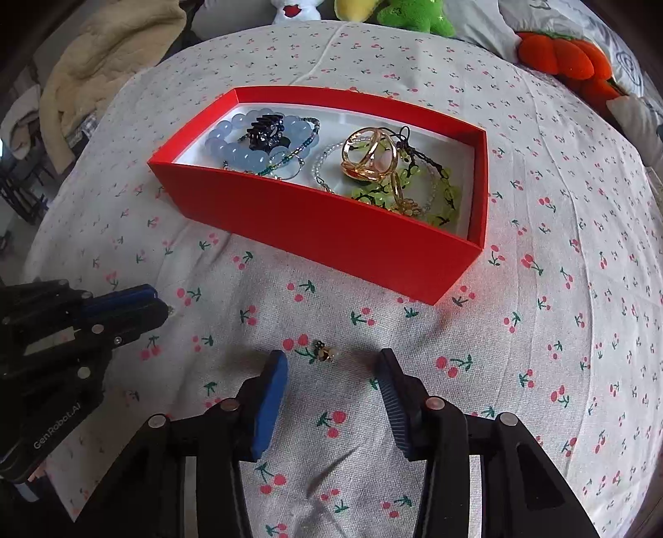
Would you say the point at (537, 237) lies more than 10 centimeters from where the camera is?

yes

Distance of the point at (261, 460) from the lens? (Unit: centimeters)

roughly 9.7 centimeters

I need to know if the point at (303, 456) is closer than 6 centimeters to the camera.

no

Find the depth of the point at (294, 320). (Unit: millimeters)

roughly 125 millimeters

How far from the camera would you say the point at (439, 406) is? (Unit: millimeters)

roughly 73 millimeters

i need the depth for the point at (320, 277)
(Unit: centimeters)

roughly 13.2 centimeters

